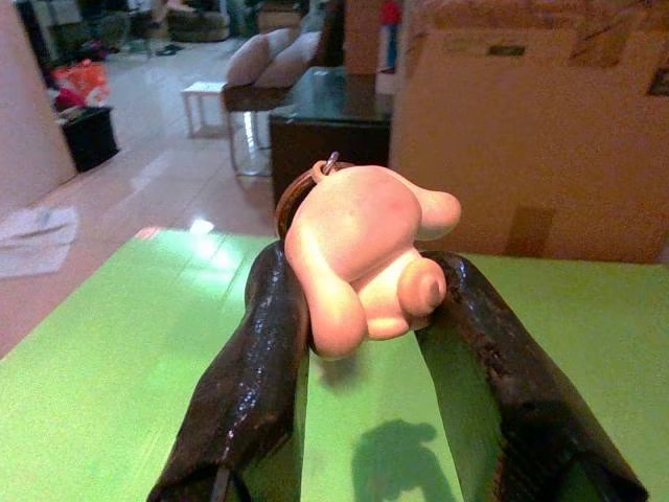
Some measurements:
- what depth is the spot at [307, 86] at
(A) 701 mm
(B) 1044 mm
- (B)
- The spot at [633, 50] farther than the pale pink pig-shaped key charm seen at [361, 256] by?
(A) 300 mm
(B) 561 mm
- (A)
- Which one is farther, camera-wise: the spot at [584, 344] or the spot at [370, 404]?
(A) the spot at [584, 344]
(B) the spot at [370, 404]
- (A)
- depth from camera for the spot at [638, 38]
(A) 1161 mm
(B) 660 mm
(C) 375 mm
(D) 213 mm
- (C)
